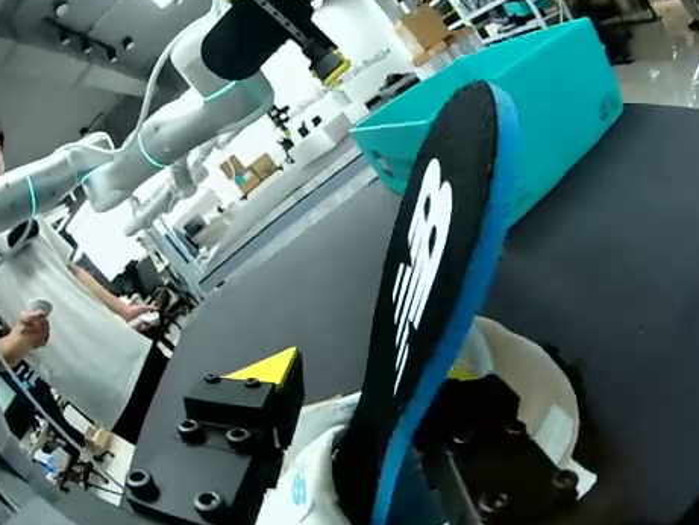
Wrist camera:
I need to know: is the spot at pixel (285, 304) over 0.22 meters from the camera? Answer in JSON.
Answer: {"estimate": true}
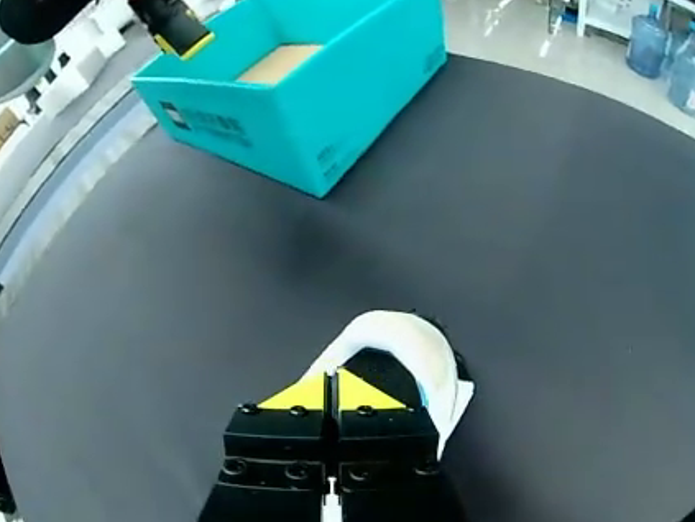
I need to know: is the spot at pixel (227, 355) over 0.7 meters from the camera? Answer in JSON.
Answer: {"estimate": false}
